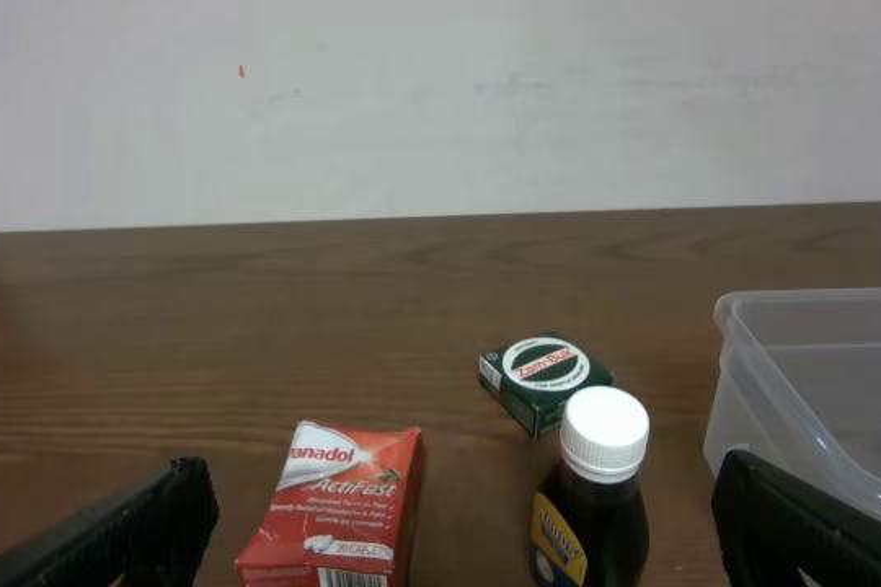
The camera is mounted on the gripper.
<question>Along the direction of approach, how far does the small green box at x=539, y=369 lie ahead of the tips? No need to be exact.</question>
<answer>Approximately 22 centimeters</answer>
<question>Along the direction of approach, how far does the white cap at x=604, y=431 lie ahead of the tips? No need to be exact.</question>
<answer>Approximately 7 centimeters</answer>
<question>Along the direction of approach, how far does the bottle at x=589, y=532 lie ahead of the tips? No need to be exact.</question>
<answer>Approximately 7 centimeters</answer>
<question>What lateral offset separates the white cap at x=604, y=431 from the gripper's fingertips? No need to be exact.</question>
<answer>Right: 5 centimeters</answer>
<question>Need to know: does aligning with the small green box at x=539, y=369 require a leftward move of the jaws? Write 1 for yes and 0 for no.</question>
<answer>0</answer>
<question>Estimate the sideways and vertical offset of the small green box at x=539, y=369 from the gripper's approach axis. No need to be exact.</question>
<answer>Right: 6 centimeters, down: 12 centimeters</answer>
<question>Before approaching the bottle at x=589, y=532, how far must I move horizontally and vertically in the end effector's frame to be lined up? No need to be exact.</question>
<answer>Right: 5 centimeters, down: 9 centimeters</answer>
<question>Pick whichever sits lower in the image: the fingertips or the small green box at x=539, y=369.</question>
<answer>The fingertips</answer>
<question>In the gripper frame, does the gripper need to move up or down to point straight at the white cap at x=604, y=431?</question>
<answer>Down</answer>
